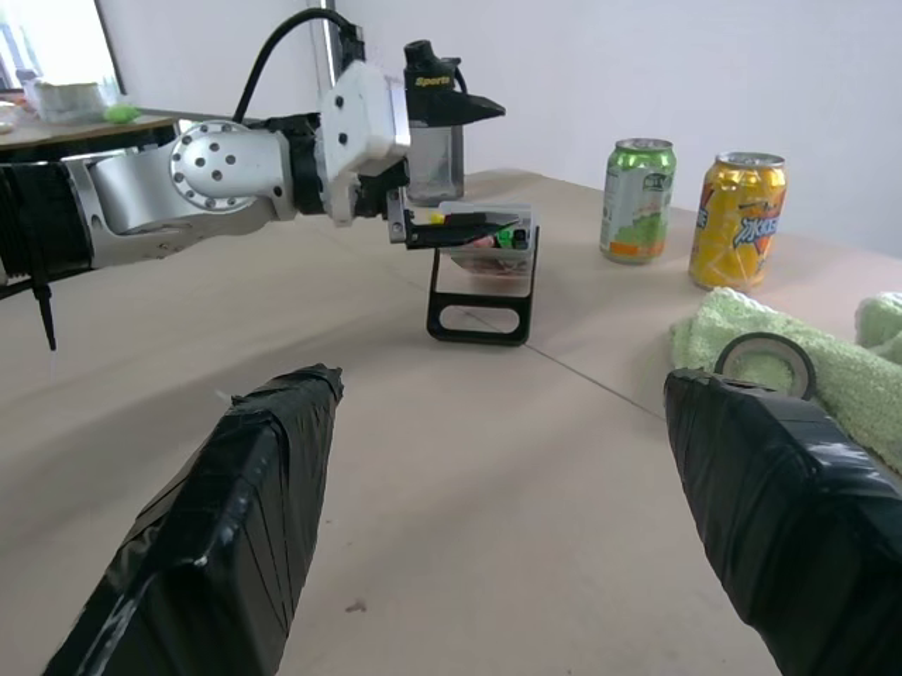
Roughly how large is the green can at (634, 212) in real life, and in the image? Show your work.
Real size ≈ 11.1 cm
Edges: (628, 262), (645, 139)
Apparent size = √((645 − 628)² + (262 − 139)²) = 124 px
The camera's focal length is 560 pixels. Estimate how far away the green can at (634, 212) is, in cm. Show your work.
Depth = focal length × real size / apparent size = 560 × 11.1 / 124 = 50.1 cm
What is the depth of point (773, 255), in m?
0.533
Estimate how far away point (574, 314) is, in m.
0.448
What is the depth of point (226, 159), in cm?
31.0
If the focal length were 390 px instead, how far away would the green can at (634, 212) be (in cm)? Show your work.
Depth = focal length × real size / apparent size = 390 × 11.1 / 124 = 34.9 cm
